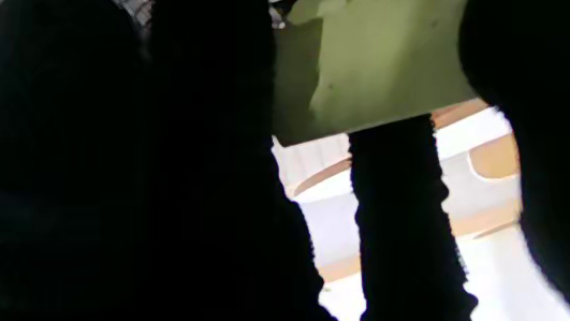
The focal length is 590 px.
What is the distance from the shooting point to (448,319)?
0.126 metres

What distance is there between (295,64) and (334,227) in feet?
0.844

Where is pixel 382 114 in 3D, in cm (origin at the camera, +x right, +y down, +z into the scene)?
(1.8, -0.9, 10.7)

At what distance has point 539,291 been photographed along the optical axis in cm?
29.8

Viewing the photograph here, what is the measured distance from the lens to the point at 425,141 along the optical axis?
131mm

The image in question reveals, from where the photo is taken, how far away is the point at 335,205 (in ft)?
1.204

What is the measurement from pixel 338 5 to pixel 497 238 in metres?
0.240

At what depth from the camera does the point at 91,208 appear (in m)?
0.070

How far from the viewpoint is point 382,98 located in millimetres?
107

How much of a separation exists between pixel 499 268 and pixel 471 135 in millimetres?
74

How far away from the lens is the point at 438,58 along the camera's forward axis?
9.9cm

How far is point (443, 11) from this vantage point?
9.7 cm

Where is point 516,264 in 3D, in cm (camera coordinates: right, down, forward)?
(12.1, 5.3, 30.6)

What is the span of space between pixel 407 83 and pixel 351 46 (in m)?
0.013

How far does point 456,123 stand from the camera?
33.7 centimetres

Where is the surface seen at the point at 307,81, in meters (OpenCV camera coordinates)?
(0.005, -0.016, 0.115)
